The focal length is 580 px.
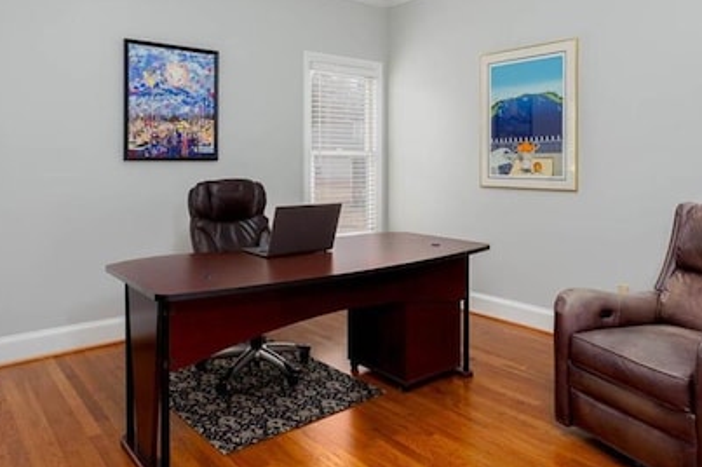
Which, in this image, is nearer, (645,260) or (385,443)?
(385,443)

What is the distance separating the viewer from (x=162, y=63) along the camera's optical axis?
152 inches

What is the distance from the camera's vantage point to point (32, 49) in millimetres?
3431

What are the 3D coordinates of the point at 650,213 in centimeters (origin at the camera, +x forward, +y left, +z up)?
(340, -181, 12)

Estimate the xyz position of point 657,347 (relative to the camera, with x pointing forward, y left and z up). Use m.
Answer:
(2.22, -1.18, -0.44)

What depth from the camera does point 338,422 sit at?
9.03 feet

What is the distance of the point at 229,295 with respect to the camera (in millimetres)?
2230

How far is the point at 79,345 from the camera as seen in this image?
3.77 meters

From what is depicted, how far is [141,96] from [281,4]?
4.47 feet

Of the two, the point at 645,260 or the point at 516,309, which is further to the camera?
the point at 516,309

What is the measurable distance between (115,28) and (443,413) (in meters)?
3.06

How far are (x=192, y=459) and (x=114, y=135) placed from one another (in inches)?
87.3

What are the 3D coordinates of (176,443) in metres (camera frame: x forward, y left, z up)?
(2.59, 0.74, -0.89)

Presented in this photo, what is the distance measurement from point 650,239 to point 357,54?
281cm

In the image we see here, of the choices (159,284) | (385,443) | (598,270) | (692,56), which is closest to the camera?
(159,284)

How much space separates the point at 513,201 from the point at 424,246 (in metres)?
1.32

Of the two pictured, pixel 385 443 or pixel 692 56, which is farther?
pixel 692 56

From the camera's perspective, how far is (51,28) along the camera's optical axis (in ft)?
11.4

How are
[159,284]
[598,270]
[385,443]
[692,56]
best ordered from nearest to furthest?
[159,284] → [385,443] → [692,56] → [598,270]

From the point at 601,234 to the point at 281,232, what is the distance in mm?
2157

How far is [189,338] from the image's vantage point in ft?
7.31

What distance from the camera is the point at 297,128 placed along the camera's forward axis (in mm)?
4603

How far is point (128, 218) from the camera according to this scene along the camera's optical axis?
3900 mm
